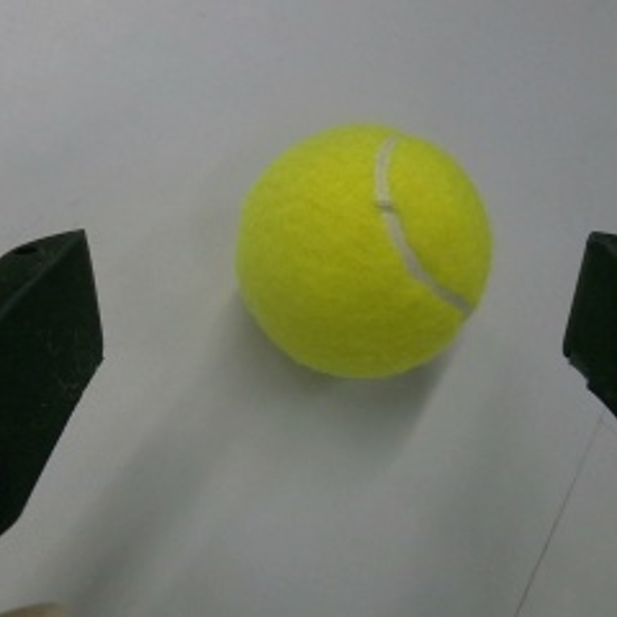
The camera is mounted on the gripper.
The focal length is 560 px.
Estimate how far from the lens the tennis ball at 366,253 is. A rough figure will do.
0.12 m

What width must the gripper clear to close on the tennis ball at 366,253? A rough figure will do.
0.06 m

